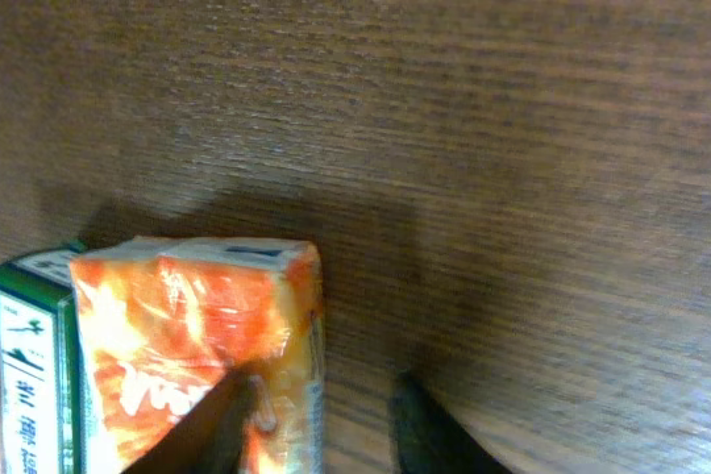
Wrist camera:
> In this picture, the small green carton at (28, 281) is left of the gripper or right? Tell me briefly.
Left for the small green carton at (28, 281).
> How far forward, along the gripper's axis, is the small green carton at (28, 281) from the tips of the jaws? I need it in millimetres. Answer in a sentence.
The small green carton at (28, 281) is 22 millimetres ahead.
